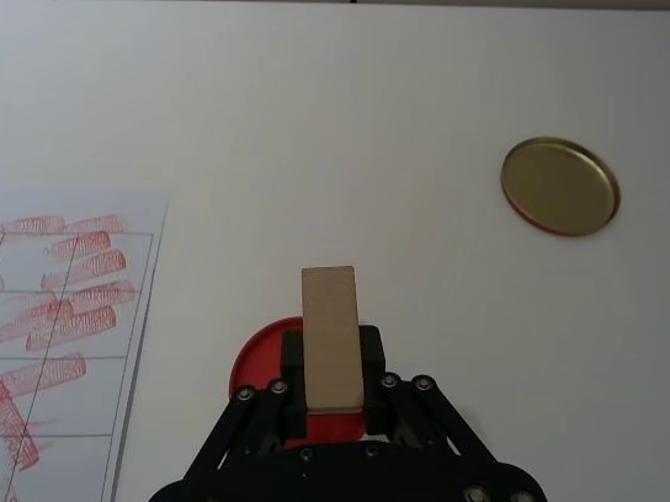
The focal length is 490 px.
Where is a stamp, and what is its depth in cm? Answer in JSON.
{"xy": [331, 337], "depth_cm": 15.4}
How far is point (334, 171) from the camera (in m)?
0.279
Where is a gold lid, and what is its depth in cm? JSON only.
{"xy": [559, 185], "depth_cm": 27.6}
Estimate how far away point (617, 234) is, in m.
0.266
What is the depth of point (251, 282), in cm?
24.5
